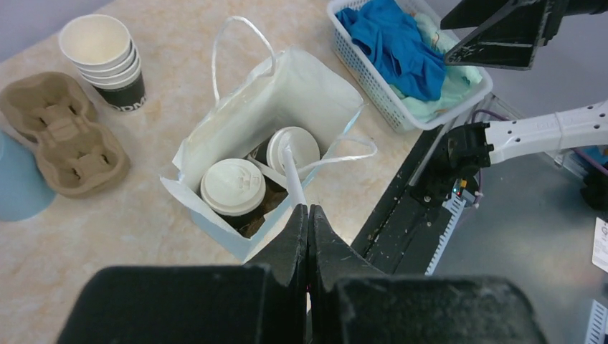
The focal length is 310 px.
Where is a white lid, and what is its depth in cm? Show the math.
Location: (233, 184)
Edge pixels: (201, 187), (264, 187)
Apparent size = 264 - 201 = 63 px
Physical size ≈ 8.7 cm
Distance = focal length * physical size / apparent size = 310 * 8.7 / 63 = 42.8 cm
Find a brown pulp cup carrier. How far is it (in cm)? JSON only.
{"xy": [47, 107], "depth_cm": 51.1}
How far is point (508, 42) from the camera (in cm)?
29.4
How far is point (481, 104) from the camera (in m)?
0.793
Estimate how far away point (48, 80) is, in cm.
49.1
